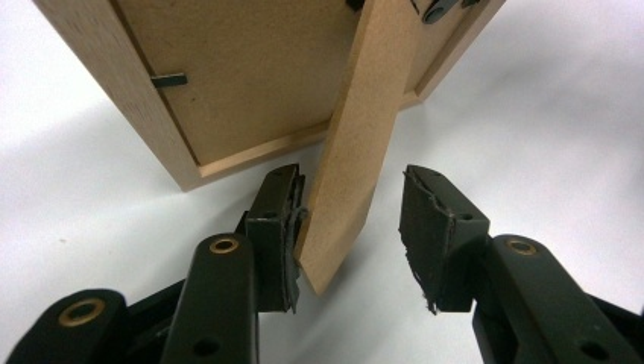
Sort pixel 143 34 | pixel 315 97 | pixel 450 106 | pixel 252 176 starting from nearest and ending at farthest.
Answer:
pixel 143 34
pixel 315 97
pixel 252 176
pixel 450 106

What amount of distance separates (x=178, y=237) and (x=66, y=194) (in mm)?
49

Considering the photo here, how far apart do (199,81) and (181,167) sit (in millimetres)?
35

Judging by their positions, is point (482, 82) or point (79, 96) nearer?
point (79, 96)

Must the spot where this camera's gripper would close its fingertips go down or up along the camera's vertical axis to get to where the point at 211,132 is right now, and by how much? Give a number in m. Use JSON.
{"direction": "up", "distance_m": 0.024}

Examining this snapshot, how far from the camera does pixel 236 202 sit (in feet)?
0.438

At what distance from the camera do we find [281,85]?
0.330ft

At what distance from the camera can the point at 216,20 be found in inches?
3.18

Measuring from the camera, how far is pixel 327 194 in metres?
0.079

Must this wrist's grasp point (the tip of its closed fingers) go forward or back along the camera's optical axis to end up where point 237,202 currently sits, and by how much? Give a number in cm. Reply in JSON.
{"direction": "forward", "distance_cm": 2.0}

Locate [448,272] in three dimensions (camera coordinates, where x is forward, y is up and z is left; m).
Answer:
(0.068, -0.019, -0.026)

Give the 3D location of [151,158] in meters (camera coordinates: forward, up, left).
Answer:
(0.139, 0.010, 0.072)

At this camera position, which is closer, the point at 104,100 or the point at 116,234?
the point at 116,234

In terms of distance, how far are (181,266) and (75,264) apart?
3.8 centimetres

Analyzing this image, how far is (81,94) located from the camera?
149mm

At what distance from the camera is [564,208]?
14.6cm

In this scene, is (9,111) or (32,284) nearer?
(32,284)

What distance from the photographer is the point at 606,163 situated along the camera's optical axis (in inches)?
6.24

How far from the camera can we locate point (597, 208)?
0.147m

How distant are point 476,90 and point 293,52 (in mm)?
120

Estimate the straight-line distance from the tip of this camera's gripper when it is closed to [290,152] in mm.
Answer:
38

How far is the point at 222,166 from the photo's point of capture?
0.131 m

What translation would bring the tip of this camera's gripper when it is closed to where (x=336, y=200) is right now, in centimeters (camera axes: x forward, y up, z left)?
(-3.1, 0.3, 0.6)

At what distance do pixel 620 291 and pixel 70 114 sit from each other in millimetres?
242

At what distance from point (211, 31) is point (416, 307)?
0.113 meters

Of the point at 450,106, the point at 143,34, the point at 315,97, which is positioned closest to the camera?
the point at 143,34

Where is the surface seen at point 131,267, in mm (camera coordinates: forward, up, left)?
(119, -31, 70)
